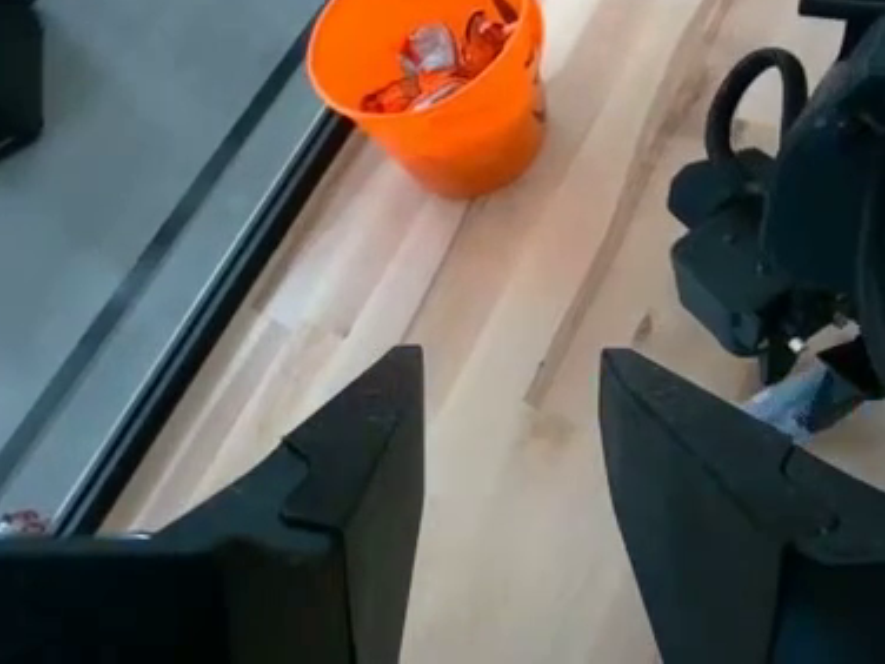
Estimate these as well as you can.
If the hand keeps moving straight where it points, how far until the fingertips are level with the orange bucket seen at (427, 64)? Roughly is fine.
Approximately 421 mm
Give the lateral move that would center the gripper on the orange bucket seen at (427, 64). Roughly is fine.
Left: 23 mm
